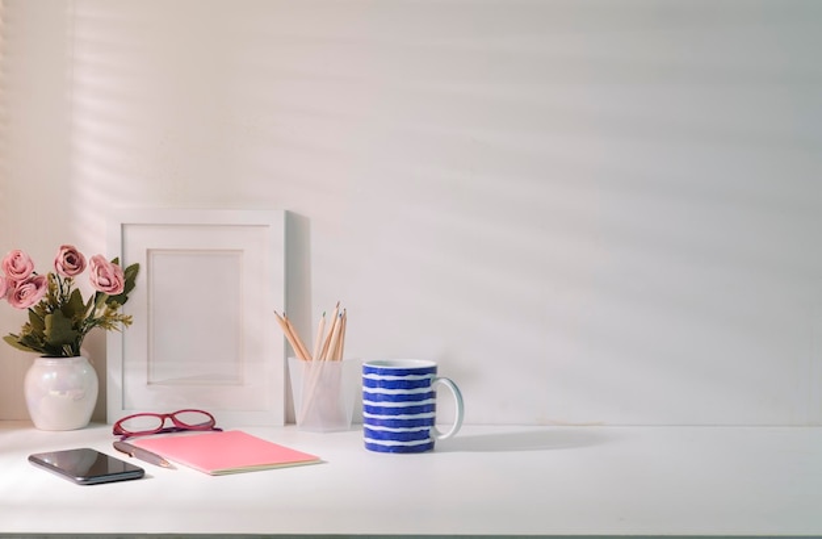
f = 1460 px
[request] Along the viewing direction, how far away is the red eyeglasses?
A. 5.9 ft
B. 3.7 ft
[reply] A
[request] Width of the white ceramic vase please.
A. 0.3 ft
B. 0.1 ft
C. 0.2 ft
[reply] A
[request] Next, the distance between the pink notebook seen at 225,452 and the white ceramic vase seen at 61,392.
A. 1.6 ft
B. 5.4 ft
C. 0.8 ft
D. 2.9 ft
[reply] C
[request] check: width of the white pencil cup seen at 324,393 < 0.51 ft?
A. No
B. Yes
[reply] B
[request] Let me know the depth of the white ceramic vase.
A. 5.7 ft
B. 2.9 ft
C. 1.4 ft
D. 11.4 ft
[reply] A
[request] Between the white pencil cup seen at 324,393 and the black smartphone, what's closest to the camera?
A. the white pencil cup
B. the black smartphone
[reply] B
